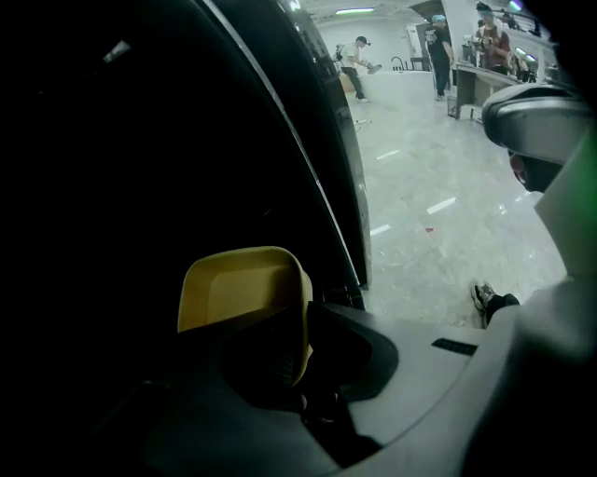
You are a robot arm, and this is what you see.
**Question:** Which one is less deep in the scene, pixel [414, 303] or pixel [349, 143]? Reply in plain English.
**Answer:** Pretty sure it's pixel [349, 143].

**Question:** Pixel [413, 266] is it farther from camera than pixel [423, 197]? (yes/no)
**Answer:** no

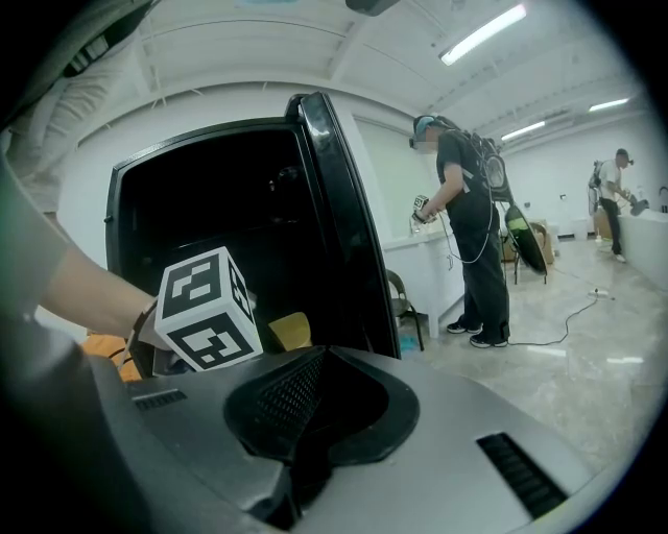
**Question:** Which one is less deep in the scene, pixel [399, 242] or pixel [281, 129]? Reply in plain English.
**Answer:** Pretty sure it's pixel [281, 129].

**Question:** Pixel [305, 170] is it farther from camera than pixel [343, 143]? (yes/no)
**Answer:** yes

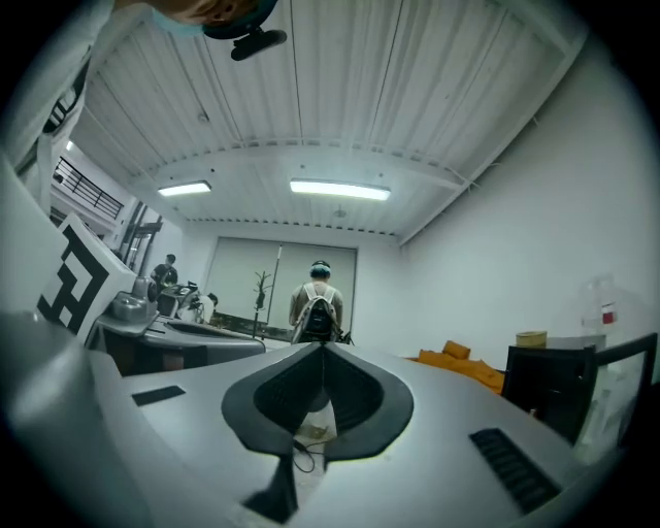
**Question:** Which one is less deep in the scene, the backpack at [317, 309] or pixel [257, 249]? Reply in plain English.
**Answer:** Pretty sure it's the backpack at [317, 309].

**Question:** Pixel [380, 340] is it farther from camera than pixel [302, 289]? (yes/no)
**Answer:** yes

